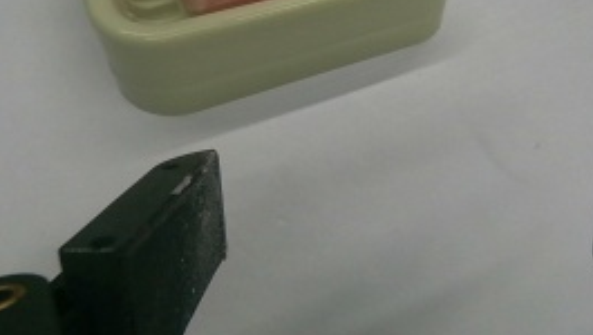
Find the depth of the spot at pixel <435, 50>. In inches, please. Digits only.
7.0
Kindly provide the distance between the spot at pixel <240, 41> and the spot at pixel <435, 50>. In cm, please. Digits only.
7.6
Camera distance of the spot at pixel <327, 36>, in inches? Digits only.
6.3
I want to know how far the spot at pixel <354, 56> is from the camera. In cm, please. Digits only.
17.2
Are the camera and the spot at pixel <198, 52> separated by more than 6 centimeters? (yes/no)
Yes
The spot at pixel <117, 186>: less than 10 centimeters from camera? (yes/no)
No
